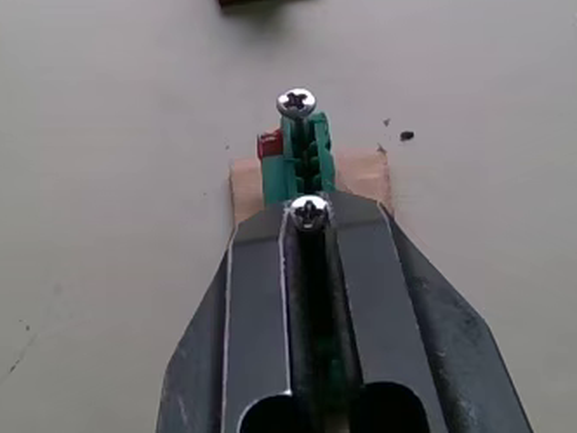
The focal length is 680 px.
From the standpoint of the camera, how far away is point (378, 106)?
0.444 ft

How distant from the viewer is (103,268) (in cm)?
12.1

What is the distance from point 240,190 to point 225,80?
0.03 m

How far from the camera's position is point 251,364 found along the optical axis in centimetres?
6.7

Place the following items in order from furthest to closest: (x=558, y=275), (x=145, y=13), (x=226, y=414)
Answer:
(x=145, y=13)
(x=558, y=275)
(x=226, y=414)

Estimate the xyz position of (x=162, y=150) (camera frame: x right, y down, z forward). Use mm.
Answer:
(-25, -13, 132)

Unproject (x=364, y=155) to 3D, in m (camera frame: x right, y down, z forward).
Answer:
(0.014, -0.011, 0.128)

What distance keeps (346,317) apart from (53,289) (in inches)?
2.68

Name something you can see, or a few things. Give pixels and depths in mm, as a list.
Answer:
- green holder [299, 157]: 106 mm

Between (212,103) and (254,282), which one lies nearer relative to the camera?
(254,282)

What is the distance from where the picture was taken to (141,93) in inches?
5.49

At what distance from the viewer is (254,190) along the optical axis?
0.409 ft

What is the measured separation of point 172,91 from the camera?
0.458ft

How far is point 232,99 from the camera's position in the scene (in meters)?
0.14

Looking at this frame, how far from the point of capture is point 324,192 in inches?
3.76

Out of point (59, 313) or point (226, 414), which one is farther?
point (59, 313)

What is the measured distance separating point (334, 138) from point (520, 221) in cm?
3.7
